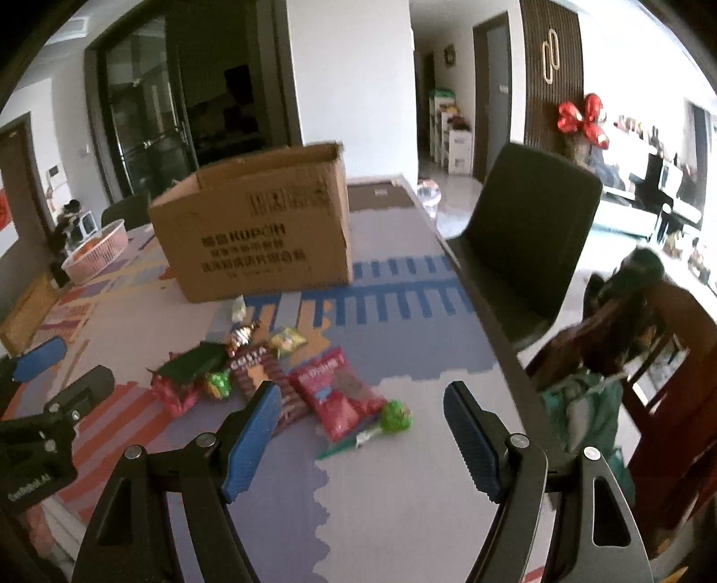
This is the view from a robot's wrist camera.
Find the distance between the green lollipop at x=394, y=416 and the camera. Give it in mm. 186 mm
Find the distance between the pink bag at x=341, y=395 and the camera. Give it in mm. 208 mm
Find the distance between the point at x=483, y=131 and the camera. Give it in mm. 2672 mm
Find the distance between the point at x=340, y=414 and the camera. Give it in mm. 196 mm
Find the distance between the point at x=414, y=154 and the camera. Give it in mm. 1306 mm
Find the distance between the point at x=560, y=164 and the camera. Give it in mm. 461 mm
